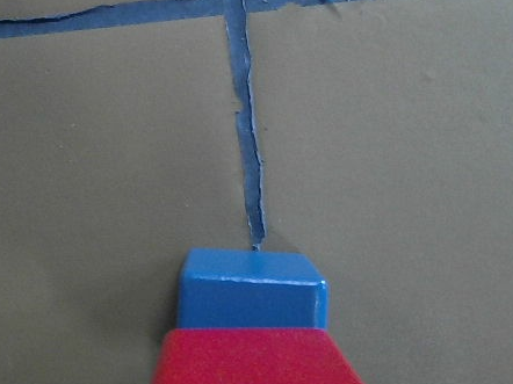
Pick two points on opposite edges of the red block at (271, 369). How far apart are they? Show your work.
Physical span ≈ 5.0 cm
Endpoints: (157, 369), (352, 369)
Span in the image = 352 − 157 = 195 px
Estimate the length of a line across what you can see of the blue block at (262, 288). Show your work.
Physical span ≈ 5.0 cm
Endpoints: (180, 288), (327, 288)
Span in the image = 327 − 180 = 147 px
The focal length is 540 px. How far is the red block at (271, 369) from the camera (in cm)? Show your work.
Depth = focal length × physical span / span in the image = 540 × 5.0 / 195 = 13.8 cm
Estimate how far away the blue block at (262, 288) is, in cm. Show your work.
Depth = focal length × physical span / span in the image = 540 × 5.0 / 147 = 18.4 cm
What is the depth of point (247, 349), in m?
0.15
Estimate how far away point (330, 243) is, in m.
0.23
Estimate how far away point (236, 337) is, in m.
0.16
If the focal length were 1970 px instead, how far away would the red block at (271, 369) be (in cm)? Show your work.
Depth = focal length × physical span / span in the image = 1970 × 5.0 / 195 = 50.5 cm
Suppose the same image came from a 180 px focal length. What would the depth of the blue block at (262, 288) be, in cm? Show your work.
Depth = focal length × physical span / span in the image = 180 × 5.0 / 147 = 6.1 cm
